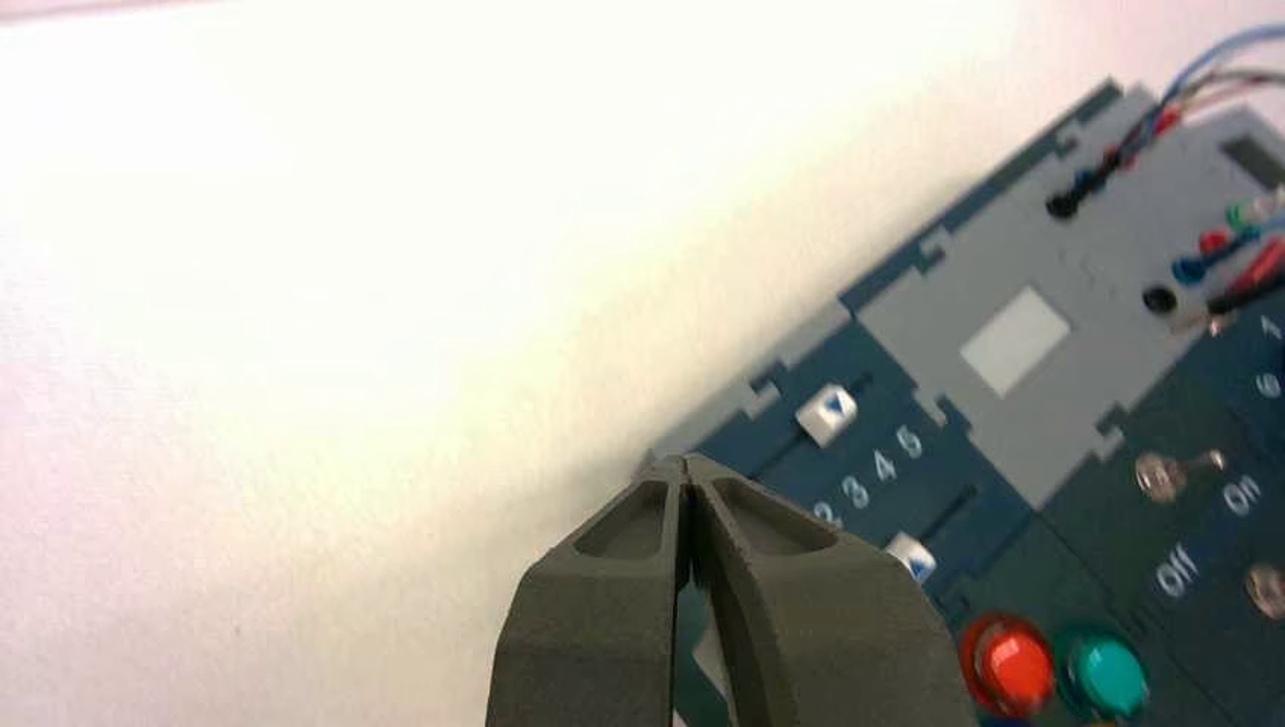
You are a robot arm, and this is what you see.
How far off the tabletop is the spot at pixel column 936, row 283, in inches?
around 3.4 in

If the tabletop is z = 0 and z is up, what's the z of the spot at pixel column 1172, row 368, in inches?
around 3.4 in

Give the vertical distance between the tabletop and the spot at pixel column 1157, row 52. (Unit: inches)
around 0.0 in

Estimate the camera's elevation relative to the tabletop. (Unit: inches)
around 12.5 in

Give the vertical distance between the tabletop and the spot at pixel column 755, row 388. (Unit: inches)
around 3.4 in

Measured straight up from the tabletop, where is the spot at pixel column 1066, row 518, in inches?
around 3.4 in

